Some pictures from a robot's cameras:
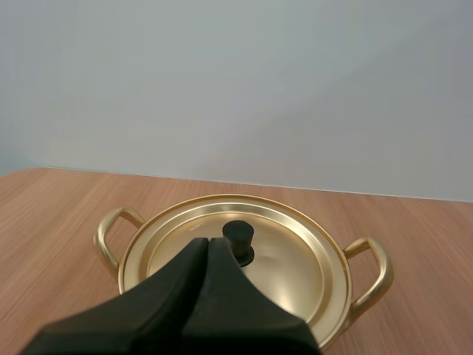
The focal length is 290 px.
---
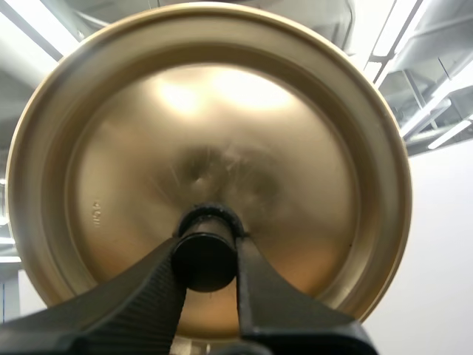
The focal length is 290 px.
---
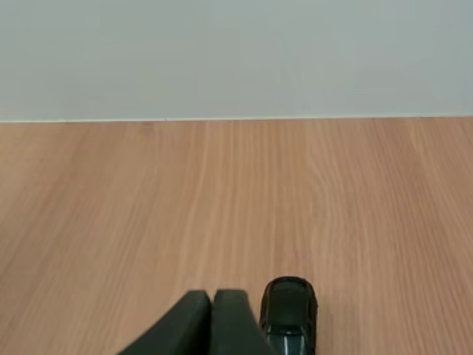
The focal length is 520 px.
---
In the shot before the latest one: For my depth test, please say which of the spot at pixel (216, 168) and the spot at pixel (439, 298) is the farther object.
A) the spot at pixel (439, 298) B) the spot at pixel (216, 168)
A

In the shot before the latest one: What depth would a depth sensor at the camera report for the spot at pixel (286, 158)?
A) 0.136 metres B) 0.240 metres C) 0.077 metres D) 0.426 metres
A

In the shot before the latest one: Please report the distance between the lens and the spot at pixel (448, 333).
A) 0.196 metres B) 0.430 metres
B

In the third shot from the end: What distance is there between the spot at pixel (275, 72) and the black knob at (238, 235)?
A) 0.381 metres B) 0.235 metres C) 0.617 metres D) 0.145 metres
B

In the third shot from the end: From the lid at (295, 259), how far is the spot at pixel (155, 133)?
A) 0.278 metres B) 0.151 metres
A

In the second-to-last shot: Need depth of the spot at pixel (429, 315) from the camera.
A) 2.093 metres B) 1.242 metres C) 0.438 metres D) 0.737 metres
C

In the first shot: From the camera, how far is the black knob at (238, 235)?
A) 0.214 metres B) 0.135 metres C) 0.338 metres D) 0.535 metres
A

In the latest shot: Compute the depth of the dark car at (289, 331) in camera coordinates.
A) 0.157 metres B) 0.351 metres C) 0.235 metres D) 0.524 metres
C

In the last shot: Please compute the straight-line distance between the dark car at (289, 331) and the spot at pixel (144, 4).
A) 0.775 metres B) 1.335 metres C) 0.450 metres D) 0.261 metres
D

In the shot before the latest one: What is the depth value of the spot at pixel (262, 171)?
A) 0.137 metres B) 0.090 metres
A

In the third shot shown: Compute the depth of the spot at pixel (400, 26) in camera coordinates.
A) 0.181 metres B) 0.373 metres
B

